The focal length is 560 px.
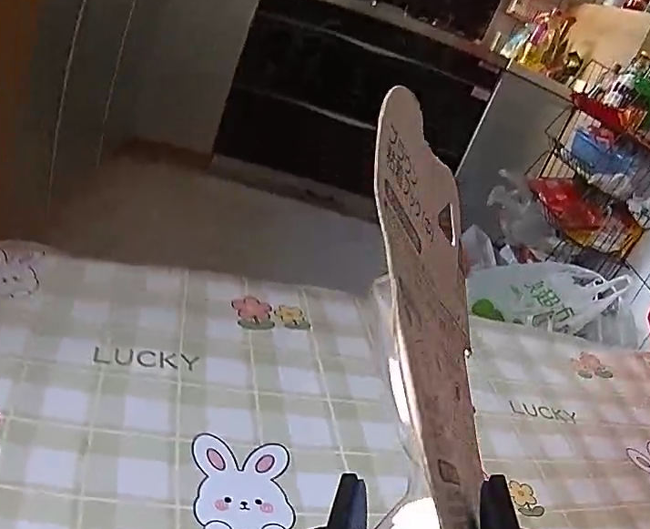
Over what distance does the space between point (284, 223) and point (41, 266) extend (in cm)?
145.7

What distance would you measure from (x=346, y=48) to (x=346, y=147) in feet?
1.25

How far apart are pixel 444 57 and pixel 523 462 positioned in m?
1.73

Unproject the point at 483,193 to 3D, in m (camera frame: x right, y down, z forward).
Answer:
(0.599, -0.281, 2.082)

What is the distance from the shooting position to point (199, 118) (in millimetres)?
2039

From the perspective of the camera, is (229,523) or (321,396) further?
(321,396)

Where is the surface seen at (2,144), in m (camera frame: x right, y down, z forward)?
(-0.567, -0.224, 0.848)

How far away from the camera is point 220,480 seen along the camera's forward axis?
1.214ft

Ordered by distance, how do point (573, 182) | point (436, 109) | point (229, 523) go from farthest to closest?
point (436, 109), point (573, 182), point (229, 523)

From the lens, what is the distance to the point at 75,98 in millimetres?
1334

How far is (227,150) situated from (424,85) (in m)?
0.77

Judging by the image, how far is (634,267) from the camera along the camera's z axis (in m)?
1.54

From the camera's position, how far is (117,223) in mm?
1599

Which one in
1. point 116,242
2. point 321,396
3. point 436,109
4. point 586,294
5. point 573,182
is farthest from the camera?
point 436,109

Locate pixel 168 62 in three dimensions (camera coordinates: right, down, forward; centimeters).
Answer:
(-58.9, -74.8, 192.3)

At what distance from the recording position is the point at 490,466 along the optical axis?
46.2cm

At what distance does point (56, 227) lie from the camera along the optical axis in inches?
57.18

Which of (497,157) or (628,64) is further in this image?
(497,157)

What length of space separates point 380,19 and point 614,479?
1748mm

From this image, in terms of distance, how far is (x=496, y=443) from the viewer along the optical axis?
19.38 inches

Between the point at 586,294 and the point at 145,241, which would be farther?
the point at 145,241

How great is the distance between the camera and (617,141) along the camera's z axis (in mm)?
1419

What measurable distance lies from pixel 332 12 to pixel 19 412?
5.912 feet
